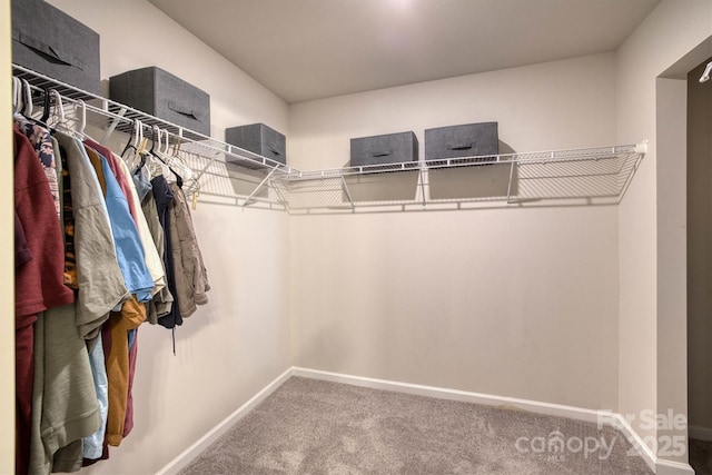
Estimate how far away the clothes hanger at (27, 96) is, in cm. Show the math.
Edge pixels: (26, 80), (27, 118)
True size ≈ 10.3 cm
Size in pixels = √((27 - 26)² + (118 - 80)²) = 38 px
Focal length ≈ 320 px
Depth = focal length · true size / size in pixels = 320 · 10.3 / 38 = 86.7 cm
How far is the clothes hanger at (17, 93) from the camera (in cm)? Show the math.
Edge pixels: (16, 76), (16, 114)
True size ≈ 10.4 cm
Size in pixels = 114 - 76 = 38 px
Depth = focal length · true size / size in pixels = 320 · 10.4 / 38 = 87.6 cm
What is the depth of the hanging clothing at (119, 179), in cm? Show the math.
Edge pixels: (83, 140), (135, 219)
True size ≈ 32.1 cm
Size in pixels = √((135 - 83)² + (219 - 140)²) = 95 px
Depth = focal length · true size / size in pixels = 320 · 32.1 / 95 = 108.1 cm
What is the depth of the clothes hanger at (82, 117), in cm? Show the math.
Edge pixels: (80, 100), (84, 138)
True size ≈ 12.9 cm
Size in pixels = √((84 - 80)² + (138 - 100)²) = 38 px
Depth = focal length · true size / size in pixels = 320 · 12.9 / 38 = 108.6 cm
